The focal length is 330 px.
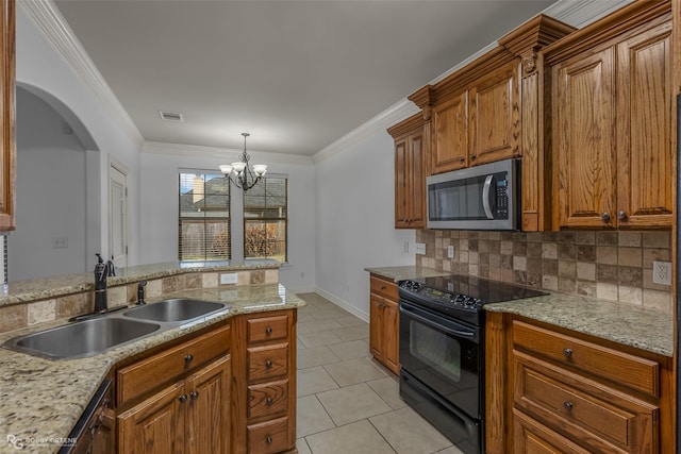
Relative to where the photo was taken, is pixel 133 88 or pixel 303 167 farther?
pixel 303 167

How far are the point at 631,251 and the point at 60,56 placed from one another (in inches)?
158

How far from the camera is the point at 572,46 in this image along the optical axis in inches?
70.6

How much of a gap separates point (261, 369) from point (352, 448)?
82 cm

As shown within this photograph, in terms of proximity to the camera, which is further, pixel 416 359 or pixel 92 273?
pixel 416 359

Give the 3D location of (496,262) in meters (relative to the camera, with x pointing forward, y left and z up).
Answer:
(2.64, -1.26, -0.28)

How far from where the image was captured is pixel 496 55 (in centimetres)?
214

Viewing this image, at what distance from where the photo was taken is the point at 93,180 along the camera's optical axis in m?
3.29

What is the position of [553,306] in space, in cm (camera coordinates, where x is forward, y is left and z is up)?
(182, -119, -44)

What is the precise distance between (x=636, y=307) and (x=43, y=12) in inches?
154

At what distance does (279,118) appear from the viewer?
13.9 ft

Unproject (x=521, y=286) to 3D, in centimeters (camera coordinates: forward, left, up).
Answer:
(239, -133, -44)

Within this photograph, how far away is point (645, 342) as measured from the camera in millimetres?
1278

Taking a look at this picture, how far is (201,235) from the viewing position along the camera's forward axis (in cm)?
585

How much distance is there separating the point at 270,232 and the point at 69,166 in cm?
347

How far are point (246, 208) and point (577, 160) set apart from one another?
531 centimetres

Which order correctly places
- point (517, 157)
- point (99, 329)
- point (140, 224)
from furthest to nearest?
point (140, 224) > point (517, 157) > point (99, 329)

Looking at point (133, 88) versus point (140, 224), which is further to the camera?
point (140, 224)

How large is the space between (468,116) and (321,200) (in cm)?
414

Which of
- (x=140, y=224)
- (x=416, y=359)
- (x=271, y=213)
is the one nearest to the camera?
(x=416, y=359)

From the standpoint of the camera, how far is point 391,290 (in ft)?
9.63

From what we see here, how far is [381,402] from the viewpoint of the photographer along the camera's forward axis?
8.51ft

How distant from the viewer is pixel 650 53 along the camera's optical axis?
151cm
